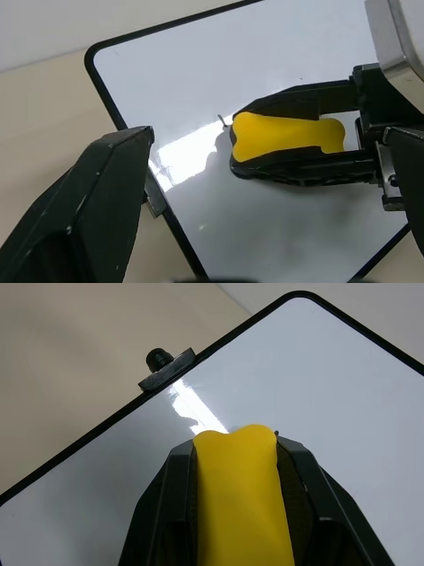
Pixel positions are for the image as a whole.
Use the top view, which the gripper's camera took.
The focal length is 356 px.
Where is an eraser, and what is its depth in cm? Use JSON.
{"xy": [283, 139], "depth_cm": 20.0}
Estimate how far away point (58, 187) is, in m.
0.066
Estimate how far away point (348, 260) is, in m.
0.202
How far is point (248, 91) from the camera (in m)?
0.226
